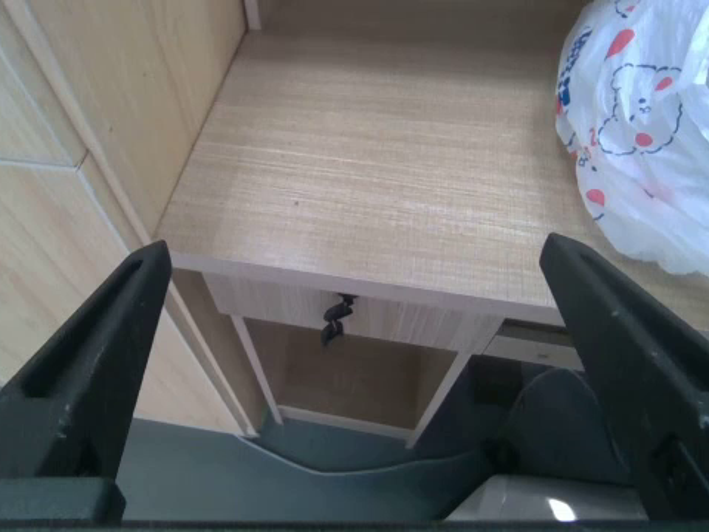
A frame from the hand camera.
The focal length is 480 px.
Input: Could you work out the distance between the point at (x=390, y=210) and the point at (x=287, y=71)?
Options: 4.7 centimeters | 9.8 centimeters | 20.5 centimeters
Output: 20.5 centimeters
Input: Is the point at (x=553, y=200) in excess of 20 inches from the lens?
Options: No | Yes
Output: No
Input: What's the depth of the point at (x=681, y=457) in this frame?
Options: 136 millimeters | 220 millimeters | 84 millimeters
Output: 84 millimeters
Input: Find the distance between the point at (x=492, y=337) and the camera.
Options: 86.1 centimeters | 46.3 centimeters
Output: 46.3 centimeters
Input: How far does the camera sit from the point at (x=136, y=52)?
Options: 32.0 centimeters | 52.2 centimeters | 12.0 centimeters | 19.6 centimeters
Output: 32.0 centimeters
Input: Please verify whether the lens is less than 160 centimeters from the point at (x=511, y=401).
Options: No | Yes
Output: Yes
